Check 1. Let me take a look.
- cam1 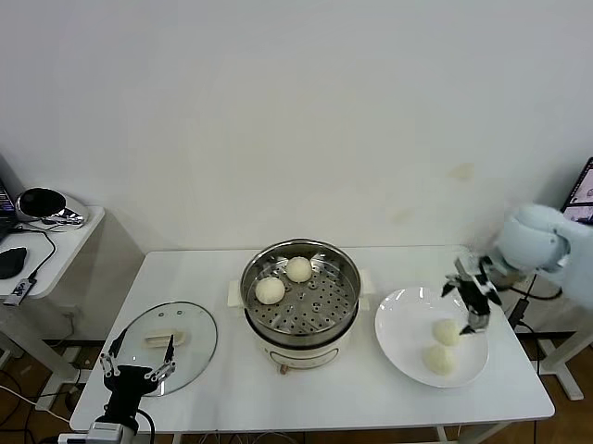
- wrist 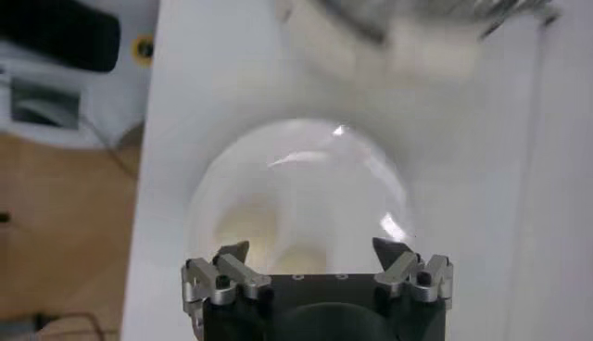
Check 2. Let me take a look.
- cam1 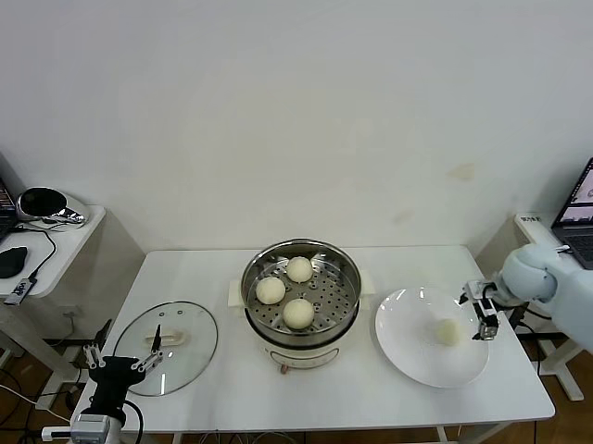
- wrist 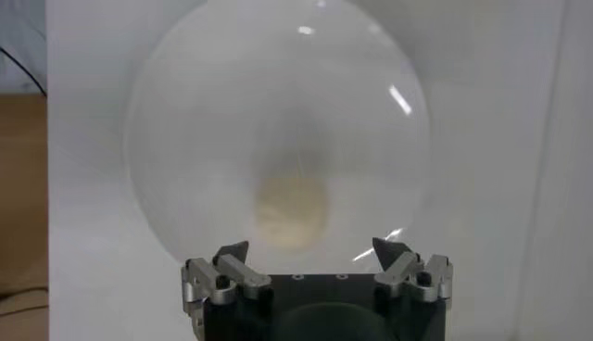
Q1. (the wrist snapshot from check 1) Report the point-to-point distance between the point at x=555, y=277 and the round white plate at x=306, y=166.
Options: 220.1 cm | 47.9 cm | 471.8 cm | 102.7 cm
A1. 47.9 cm

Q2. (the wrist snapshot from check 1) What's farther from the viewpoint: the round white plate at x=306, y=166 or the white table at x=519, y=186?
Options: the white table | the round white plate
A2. the white table

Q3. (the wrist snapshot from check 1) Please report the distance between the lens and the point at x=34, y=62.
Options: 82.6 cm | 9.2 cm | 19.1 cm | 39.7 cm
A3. 82.6 cm

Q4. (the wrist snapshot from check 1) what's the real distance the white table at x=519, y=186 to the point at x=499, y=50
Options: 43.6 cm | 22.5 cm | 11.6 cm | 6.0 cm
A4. 22.5 cm

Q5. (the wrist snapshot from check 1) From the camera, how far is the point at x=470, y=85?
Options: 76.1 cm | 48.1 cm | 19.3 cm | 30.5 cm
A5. 48.1 cm

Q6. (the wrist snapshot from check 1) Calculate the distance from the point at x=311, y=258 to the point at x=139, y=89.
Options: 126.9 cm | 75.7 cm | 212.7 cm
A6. 75.7 cm

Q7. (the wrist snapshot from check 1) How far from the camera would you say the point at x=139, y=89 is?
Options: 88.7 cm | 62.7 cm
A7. 88.7 cm

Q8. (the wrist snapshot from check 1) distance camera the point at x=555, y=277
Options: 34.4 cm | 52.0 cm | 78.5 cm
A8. 52.0 cm

